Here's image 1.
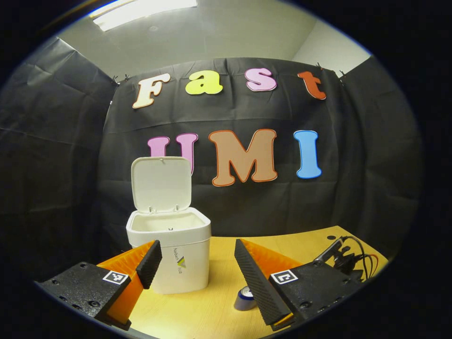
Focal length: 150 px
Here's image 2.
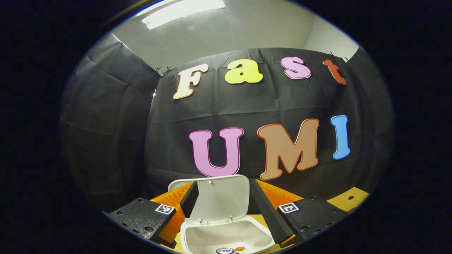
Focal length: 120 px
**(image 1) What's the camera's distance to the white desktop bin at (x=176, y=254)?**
25.2 centimetres

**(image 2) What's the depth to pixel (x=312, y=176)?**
39.5 centimetres

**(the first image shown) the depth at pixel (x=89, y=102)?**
55.4 centimetres

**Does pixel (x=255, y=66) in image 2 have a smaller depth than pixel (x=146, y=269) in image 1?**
no

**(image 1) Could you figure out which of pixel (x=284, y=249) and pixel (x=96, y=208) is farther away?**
pixel (x=96, y=208)

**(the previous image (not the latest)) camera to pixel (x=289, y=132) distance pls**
68.7 centimetres

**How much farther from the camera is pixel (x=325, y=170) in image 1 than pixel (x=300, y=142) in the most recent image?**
22.5 centimetres

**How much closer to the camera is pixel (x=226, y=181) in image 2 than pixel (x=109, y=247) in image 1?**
47.6 centimetres

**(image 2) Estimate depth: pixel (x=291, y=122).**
45.6 centimetres

